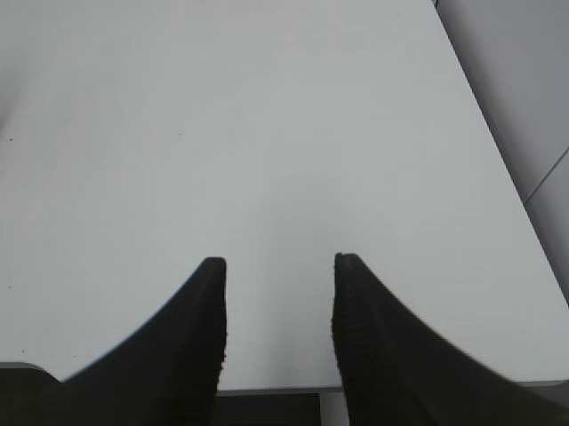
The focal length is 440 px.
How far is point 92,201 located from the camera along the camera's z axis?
394mm

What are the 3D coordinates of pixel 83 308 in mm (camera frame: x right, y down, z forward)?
(-155, 85, 335)

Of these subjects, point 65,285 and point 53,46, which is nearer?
point 65,285

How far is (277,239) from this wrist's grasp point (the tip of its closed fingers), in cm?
24.5

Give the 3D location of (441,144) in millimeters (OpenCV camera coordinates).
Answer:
(149, -51, 422)

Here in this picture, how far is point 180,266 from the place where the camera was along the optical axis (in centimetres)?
35.2

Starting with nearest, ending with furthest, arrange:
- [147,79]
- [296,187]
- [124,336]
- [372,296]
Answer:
[372,296] < [124,336] < [296,187] < [147,79]

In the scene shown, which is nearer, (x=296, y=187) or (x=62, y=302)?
(x=62, y=302)

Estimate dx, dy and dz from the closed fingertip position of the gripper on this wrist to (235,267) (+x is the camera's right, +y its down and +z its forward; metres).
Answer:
(-0.040, 0.031, 0.230)

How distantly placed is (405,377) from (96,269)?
336 mm

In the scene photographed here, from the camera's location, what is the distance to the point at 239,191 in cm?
39.5

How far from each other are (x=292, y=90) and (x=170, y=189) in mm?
174

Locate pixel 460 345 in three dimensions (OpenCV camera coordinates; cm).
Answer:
(12.5, 10.7, 31.6)

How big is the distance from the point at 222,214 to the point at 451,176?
210 millimetres

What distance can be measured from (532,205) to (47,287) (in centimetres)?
44.2

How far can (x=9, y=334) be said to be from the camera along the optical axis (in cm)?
32.6

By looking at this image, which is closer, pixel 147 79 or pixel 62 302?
pixel 62 302

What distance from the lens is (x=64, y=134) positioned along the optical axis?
44.7 cm

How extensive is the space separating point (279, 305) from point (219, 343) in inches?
9.20

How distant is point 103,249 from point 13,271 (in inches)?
2.76

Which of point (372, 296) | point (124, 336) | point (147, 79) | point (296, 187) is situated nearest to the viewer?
point (372, 296)

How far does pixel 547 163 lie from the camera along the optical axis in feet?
1.385

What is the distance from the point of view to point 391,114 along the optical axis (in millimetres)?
445

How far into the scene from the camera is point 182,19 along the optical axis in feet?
1.814

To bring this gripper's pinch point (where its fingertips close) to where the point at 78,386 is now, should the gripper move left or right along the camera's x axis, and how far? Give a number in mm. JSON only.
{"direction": "left", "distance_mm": 29}

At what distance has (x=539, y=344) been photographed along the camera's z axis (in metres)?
0.317

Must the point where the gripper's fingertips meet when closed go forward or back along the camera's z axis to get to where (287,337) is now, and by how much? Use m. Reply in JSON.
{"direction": "forward", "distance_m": 0.199}
